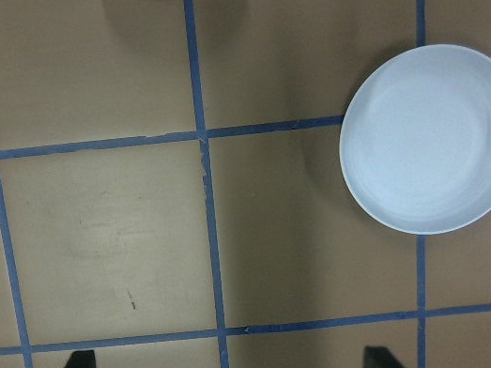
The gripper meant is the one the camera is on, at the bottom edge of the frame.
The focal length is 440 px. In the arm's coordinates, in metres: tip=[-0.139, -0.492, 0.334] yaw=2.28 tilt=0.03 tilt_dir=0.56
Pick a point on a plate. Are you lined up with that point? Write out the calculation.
Plate: at (414, 149)
Where the gripper would land: (207, 208)
Gap right in the picture ≈ 0.232 m
Gap up in the picture ≈ 0.061 m
Picture right, in the arm's axes = (cos(yaw), sin(yaw)) = (cos(2.28), sin(2.28)) = (-0.651, 0.759)
Picture up, in the arm's axes = (-sin(yaw), cos(yaw)) = (-0.759, -0.651)
Move = gap right · picture right + gap up · picture up = 0.232 · (-0.651, 0.759) + 0.061 · (-0.759, -0.651) = (-0.197, 0.136) m
New position = tip + move = (-0.139, -0.492) + (-0.197, 0.136) = (-0.336, -0.356) m
Length of the move = √((-0.197)² + 0.136²) = 0.239 m
Lined up (within 0.02 m)? 0.239 ≥ 0.02, so no
